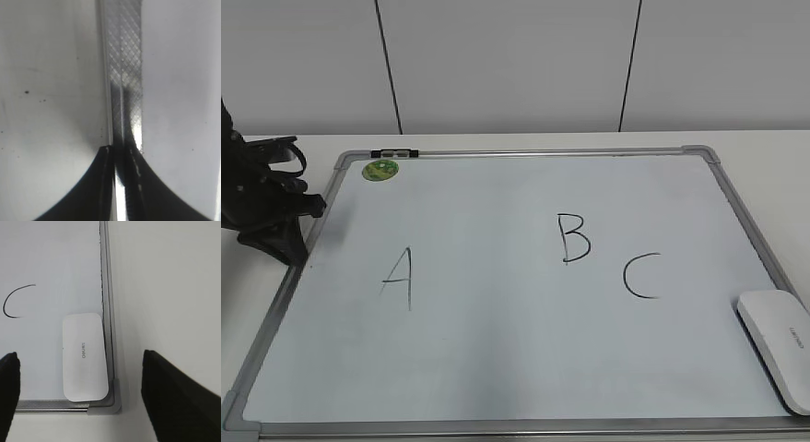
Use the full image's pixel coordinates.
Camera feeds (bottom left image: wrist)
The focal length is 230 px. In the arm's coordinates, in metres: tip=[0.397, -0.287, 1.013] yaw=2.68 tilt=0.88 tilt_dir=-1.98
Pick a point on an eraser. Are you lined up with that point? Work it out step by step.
Eraser: pixel (85, 356)
Where the gripper would land, going straight down: (87, 407)
Error right in the image ≈ -0.002 m
Error up in the image ≈ 0.069 m
Image right, in the arm's axes = (cos(yaw), sin(yaw)) = (cos(2.68), sin(2.68)) = (-0.895, 0.445)
Image up, in the arm's axes = (-sin(yaw), cos(yaw)) = (-0.445, -0.895)
Move = error right * image right + error up * image up = -0.002 * (-0.895, 0.445) + 0.069 * (-0.445, -0.895) = (-0.029, -0.063) m
Goal = tip + move = (0.397, -0.287) + (-0.029, -0.063) = (0.368, -0.350) m
Length of the move = sqrt((-0.029)^2 + (-0.063)^2) = 0.069 m
Lined up (within 0.02 m)? 0.069 >= 0.02, so no
